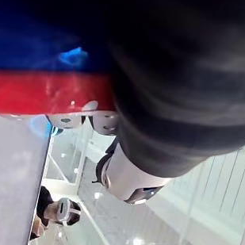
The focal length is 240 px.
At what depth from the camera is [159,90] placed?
0.064 m

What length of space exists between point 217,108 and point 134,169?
5.2cm

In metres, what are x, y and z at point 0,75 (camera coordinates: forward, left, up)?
(0.060, 0.032, 0.012)

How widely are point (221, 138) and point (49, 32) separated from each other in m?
0.056

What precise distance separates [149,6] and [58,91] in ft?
0.108

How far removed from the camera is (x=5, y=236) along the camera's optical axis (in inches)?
15.20

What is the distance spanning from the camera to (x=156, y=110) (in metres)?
0.069

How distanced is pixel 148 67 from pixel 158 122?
0.056 feet

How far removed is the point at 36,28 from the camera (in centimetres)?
6.1

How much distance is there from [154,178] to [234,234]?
3.576 feet

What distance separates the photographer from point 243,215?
98.0 centimetres

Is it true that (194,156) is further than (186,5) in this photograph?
Yes

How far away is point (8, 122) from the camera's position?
36.7 centimetres

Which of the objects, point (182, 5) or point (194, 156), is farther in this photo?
point (194, 156)

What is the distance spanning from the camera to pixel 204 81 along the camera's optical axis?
0.059 meters

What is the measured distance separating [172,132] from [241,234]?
3.651 ft

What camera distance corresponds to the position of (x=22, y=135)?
1.245 ft

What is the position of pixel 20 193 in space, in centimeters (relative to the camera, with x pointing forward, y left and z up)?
(38.9, 17.1, -12.1)

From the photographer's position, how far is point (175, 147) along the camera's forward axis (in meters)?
0.073

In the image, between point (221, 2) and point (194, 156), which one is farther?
point (194, 156)

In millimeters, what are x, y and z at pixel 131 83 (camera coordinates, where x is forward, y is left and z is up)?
(69, -2, 11)
